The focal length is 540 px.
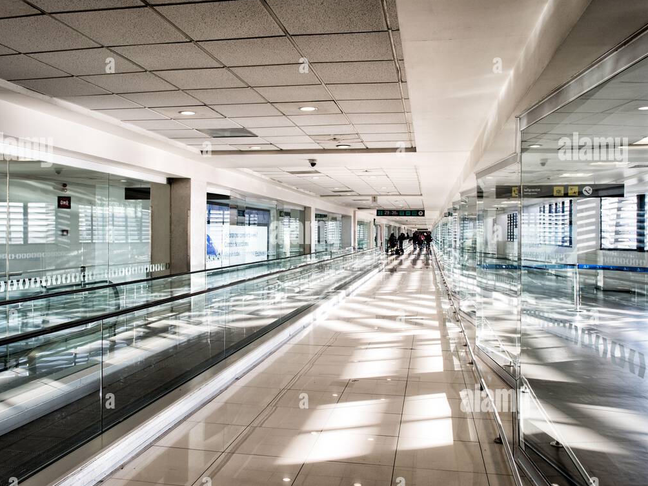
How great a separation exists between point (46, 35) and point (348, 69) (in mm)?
2630

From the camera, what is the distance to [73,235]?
28.2ft

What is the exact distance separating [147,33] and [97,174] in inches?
208

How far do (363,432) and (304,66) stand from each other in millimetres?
3333

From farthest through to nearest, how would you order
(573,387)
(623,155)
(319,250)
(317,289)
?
1. (319,250)
2. (623,155)
3. (317,289)
4. (573,387)

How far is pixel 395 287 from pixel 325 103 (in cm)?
1197

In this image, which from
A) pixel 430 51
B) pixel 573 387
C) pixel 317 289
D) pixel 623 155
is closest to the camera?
pixel 430 51

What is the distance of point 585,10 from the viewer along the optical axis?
2829 millimetres

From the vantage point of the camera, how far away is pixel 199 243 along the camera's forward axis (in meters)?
11.6

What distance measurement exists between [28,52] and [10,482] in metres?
3.54

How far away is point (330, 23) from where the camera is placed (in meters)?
4.08

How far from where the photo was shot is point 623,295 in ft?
61.9

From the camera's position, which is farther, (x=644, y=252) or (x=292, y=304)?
(x=644, y=252)

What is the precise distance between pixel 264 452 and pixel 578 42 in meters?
3.44

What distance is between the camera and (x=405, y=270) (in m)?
26.5

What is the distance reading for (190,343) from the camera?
5879 mm

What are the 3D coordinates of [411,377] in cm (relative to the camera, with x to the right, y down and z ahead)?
(101, 155, 619)

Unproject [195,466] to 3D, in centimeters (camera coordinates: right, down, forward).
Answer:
(-89, 156, 366)

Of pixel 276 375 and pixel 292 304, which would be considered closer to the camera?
pixel 276 375

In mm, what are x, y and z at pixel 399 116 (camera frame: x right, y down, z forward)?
(1001, -1689, 7312)

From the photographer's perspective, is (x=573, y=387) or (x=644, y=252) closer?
(x=573, y=387)

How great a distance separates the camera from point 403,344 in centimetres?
808

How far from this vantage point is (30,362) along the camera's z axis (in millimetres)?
3749
